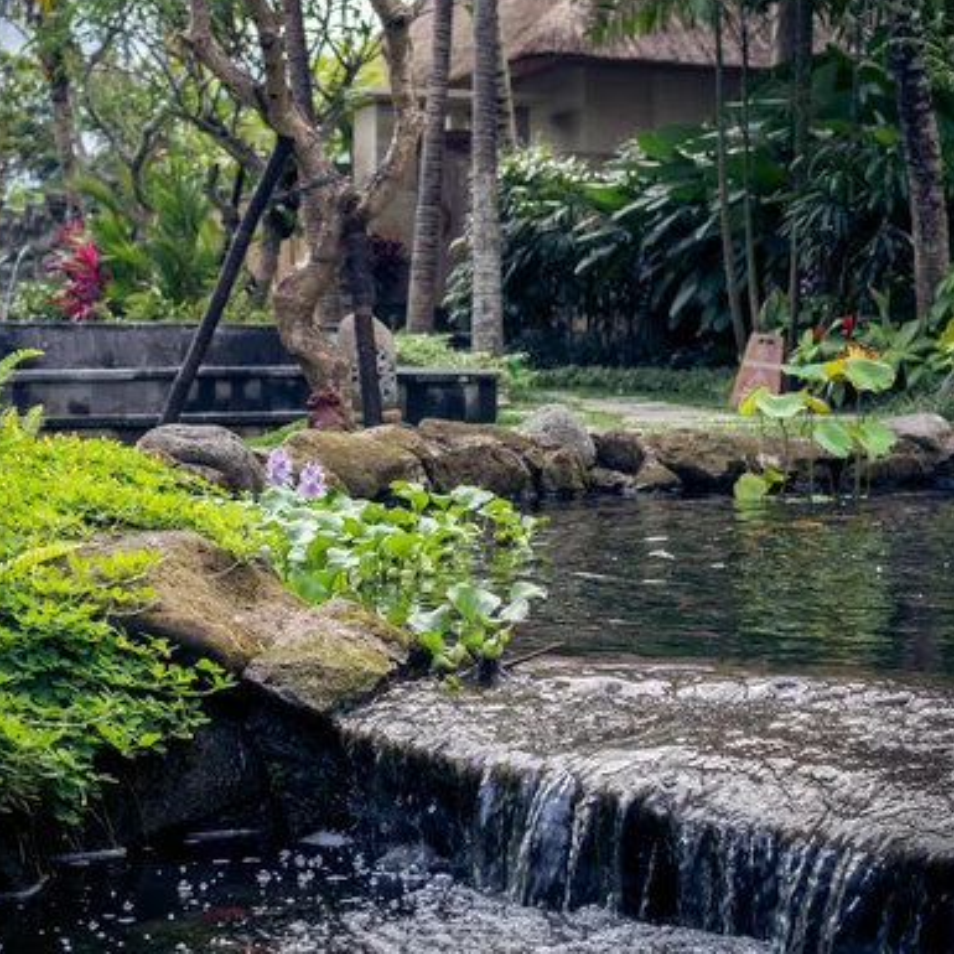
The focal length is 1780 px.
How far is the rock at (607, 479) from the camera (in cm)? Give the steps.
Edges: (587, 476), (632, 485)
Physical span ≈ 32.5 cm
Span in the image = √((632 - 587)² + (485 - 476)²) = 46 px
Distance = focal length × physical span / span in the image = 1780 × 32.5 / 46 = 1257.6 cm
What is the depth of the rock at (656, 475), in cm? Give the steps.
Edges: (631, 485), (682, 485)
Physical span ≈ 36.2 cm
Span in the image = 682 - 631 = 51 px
Distance = focal length × physical span / span in the image = 1780 × 36.2 / 51 = 1263.5 cm
